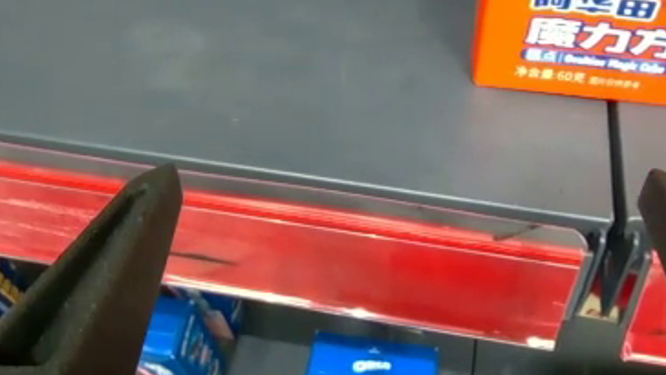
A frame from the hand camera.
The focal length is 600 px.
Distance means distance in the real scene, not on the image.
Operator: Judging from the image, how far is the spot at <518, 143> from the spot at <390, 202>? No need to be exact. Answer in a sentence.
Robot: Between the spot at <518, 143> and the spot at <390, 202>, the distance is 2 in.
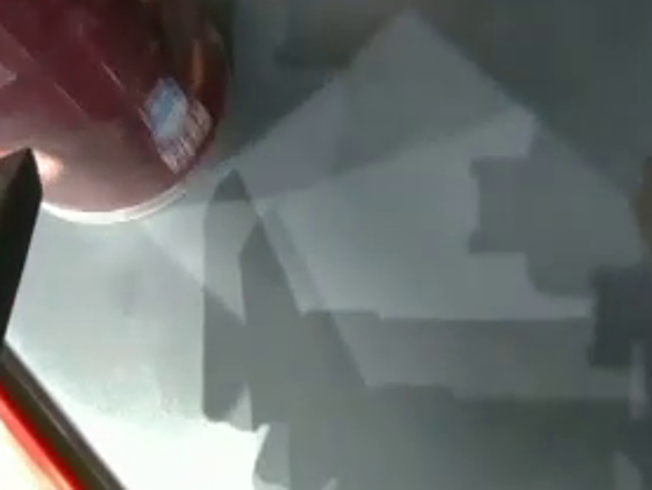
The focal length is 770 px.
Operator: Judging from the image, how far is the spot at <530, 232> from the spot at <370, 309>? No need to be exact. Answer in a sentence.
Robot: Between the spot at <530, 232> and the spot at <370, 309>, the distance is 2 in.
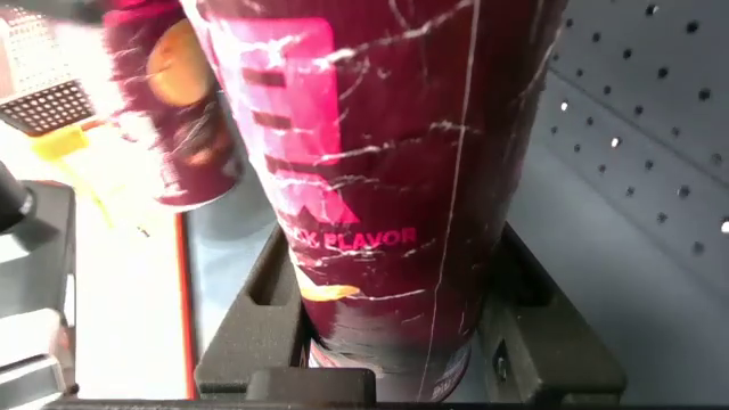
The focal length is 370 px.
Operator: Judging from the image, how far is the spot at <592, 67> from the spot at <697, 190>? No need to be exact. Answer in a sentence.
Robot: Between the spot at <592, 67> and the spot at <697, 190>, the distance is 4 in.
